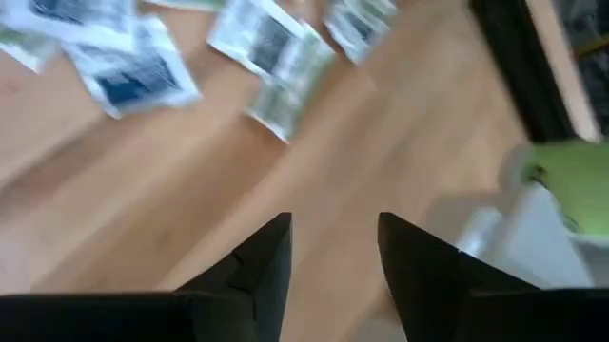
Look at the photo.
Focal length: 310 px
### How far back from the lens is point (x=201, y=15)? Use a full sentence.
Point (x=201, y=15) has a depth from the camera of 0.187 meters.

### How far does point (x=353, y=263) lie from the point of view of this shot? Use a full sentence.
From where the picture was taken, point (x=353, y=263) is about 0.247 meters away.

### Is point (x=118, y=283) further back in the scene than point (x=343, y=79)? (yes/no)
No

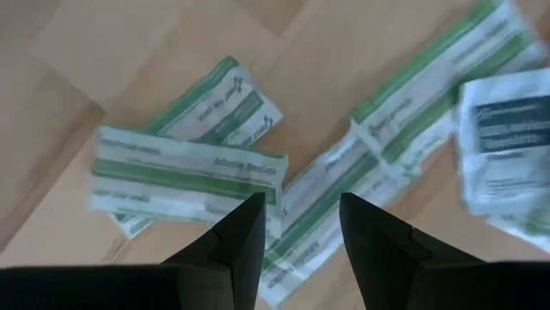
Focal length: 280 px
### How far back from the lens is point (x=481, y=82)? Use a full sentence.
Point (x=481, y=82) has a depth from the camera of 0.115 meters.

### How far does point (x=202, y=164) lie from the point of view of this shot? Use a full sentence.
From where the picture was taken, point (x=202, y=164) is about 0.120 meters away.

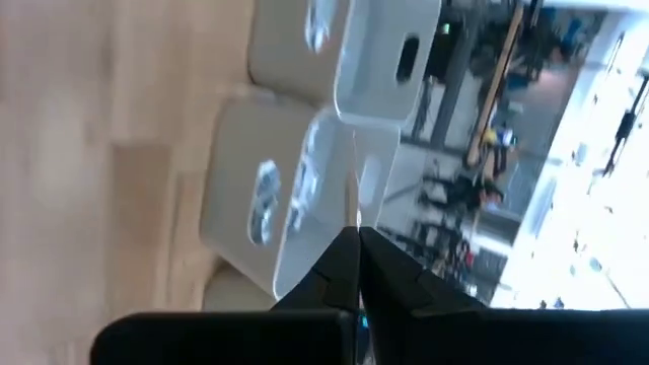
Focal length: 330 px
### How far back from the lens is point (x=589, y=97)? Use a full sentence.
Point (x=589, y=97) has a depth from the camera of 2.674 meters.

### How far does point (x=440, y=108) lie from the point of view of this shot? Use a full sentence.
From where the picture was taken, point (x=440, y=108) is about 3.013 meters away.

